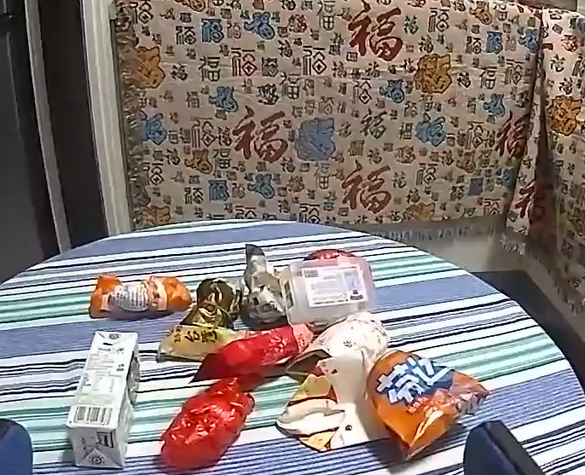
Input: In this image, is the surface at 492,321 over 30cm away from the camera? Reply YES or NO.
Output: YES
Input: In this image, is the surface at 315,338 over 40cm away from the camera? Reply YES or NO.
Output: YES
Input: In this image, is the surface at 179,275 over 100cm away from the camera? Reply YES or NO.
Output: NO
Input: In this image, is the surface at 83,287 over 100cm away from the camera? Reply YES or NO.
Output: NO
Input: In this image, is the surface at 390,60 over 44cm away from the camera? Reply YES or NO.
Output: YES
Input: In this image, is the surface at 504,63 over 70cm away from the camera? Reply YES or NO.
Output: YES
